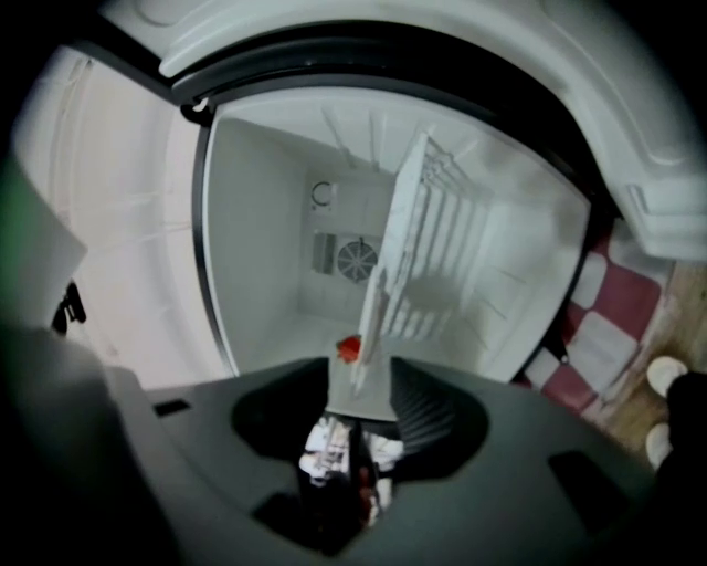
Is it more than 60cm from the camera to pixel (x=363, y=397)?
No
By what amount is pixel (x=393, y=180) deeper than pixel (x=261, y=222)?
5.6cm
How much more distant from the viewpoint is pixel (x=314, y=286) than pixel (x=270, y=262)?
11.6cm
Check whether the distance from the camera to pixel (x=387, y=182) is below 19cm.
No
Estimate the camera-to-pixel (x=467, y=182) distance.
19.9cm
